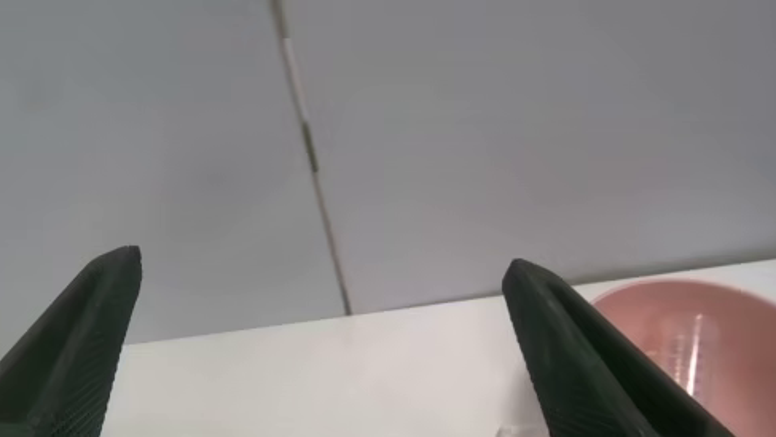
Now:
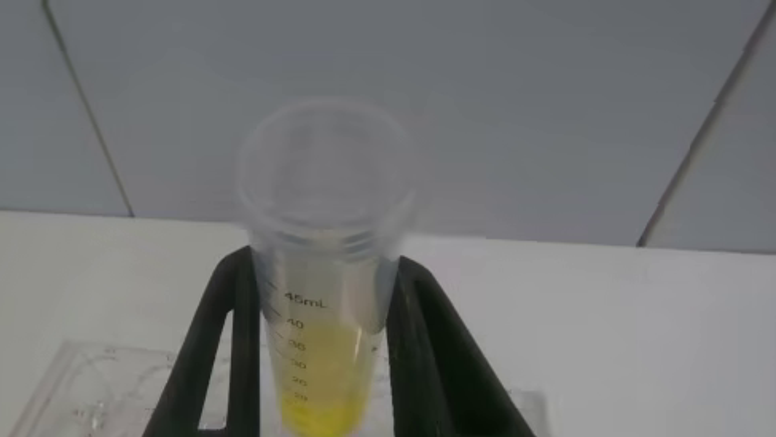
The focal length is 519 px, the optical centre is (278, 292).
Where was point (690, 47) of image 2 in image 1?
[285, 206]
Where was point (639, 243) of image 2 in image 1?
[346, 311]
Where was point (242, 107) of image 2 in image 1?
[24, 287]
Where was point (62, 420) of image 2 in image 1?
out of view
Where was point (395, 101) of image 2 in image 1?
hidden
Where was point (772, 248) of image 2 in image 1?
[431, 296]
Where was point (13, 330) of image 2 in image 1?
out of view
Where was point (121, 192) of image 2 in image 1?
out of view
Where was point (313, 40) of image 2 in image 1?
[46, 244]
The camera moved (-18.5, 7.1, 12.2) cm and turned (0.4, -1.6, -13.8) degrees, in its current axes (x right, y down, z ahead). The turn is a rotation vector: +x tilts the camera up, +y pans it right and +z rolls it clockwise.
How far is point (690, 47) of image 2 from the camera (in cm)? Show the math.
Same point in image 1: (285, 206)
Lens distortion: small
Corrected for the turn = (285, 206) rotated by (-0.4, 1.6, 13.8) degrees = (319, 215)
Parallax in x = 319 - 690 = -371 px
Pixels from centre = 319 - 278 = 41 px
Depth = (focal length · move right - pixels from centre · move ahead) / parallax = (519 · (-18.5) - 41 · 12.2) / (-371) = (-9601.5 - 500.2) / (-371) = -10101.7 / (-371) = 27.2 cm
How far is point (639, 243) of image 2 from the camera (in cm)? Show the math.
Same point in image 1: (346, 311)
Lens distortion: small
Corrected for the turn = (346, 311) rotated by (-0.4, 1.6, 13.8) degrees = (354, 332)
Parallax in x = 354 - 639 = -285 px
Pixels from centre = 354 - 278 = 76 px
Depth = (focal length · move right - pixels from centre · move ahead) / parallax = (519 · (-18.5) - 76 · 12.2) / (-285) = (-9601.5 - 927.2) / (-285) = -10528.7 / (-285) = 36.9 cm
